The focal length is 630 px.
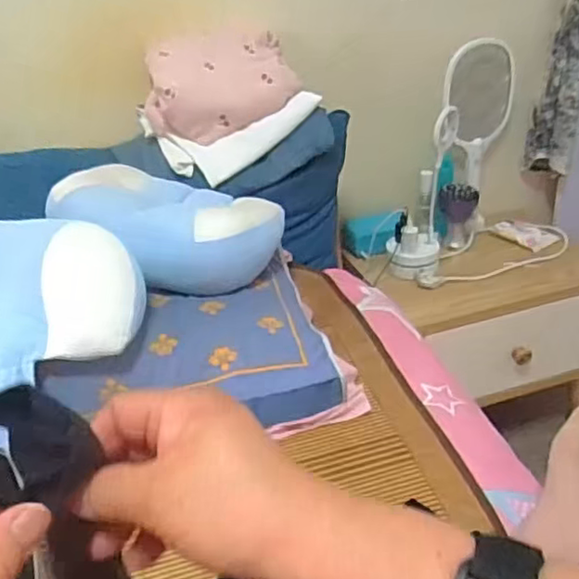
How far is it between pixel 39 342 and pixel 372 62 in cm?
95.6

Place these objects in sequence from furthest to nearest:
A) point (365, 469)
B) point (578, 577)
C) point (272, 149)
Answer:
point (272, 149), point (365, 469), point (578, 577)

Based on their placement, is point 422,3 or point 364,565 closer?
point 364,565

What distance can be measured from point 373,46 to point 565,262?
0.606 meters

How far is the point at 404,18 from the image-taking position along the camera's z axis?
4.346 feet

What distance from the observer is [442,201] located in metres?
1.336

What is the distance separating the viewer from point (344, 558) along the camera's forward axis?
221 mm

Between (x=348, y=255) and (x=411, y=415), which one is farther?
(x=348, y=255)

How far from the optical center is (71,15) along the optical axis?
1.082 meters

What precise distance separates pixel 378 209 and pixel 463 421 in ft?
2.614

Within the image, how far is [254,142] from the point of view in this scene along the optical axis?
1049mm

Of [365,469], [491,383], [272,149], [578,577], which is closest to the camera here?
[578,577]

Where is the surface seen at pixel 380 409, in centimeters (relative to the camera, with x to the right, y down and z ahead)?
(11.8, 15.5, 81.8)

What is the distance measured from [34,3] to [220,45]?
0.314 m

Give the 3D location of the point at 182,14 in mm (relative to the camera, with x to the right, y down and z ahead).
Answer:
(-186, -479, 1100)

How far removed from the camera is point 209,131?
1.043m

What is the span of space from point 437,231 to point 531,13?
0.478m

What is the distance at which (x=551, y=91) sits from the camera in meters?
1.333

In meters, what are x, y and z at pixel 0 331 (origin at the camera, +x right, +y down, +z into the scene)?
(-0.344, 0.050, 0.756)

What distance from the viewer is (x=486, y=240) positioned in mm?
1371

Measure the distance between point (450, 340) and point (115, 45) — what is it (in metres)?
0.823

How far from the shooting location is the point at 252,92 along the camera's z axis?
1031mm

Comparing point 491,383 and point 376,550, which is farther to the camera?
point 491,383
